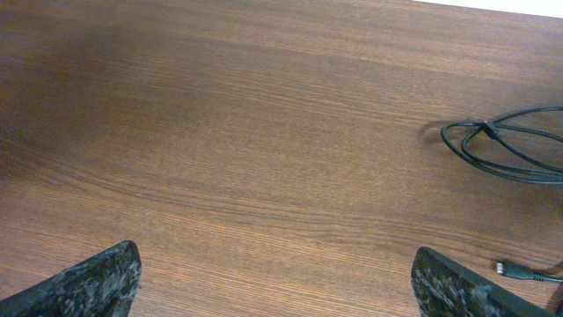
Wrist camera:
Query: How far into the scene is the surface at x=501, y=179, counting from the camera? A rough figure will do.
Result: 14 in
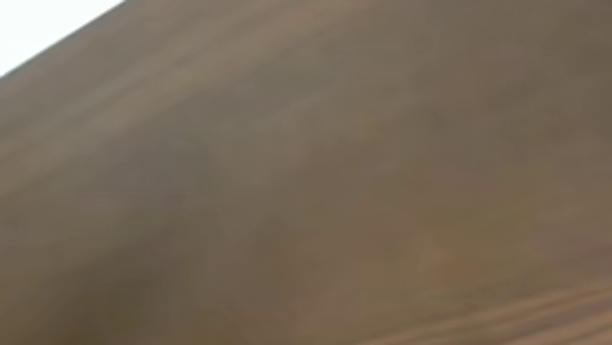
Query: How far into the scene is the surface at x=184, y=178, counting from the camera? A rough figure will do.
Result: 20 in
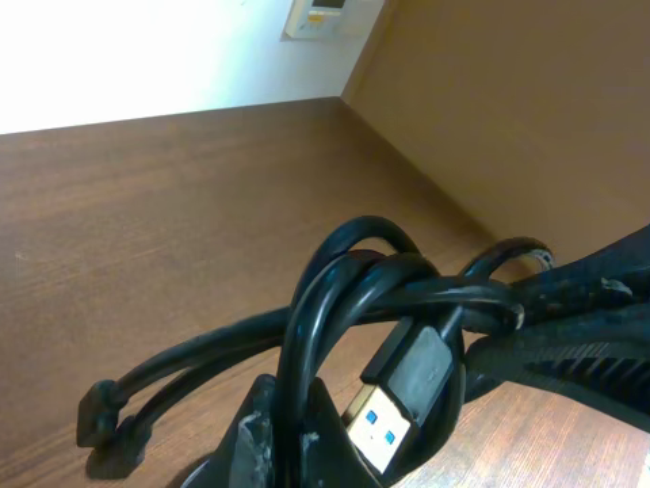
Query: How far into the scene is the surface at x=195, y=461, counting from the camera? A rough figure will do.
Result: 15 in
